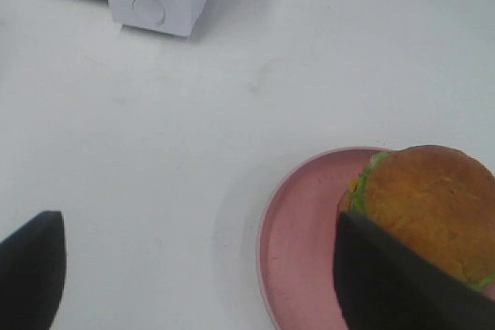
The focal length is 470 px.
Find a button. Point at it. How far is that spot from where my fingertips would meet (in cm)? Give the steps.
Where the fingertips would meet: at (203, 243), depth ≈ 12.0 cm
Button: at (148, 7), depth ≈ 49.9 cm
Ahead = object depth - fingertip depth = 49.9 - 12.0 = 37.9 cm
Right of the fingertips ≈ -5.7 cm
Down from the fingertips ≈ -15.2 cm
Distance = sqrt(ahead^2 + right^2 + down^2) = sqrt(37.9^2 + (-5.7)^2 + (-15.2)^2) = 41.2 cm
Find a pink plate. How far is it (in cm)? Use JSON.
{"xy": [297, 233], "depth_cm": 39.8}
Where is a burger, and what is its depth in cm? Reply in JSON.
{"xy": [432, 196], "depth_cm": 31.2}
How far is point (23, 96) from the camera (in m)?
0.489
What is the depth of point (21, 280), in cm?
9.1
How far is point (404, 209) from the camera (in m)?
0.317
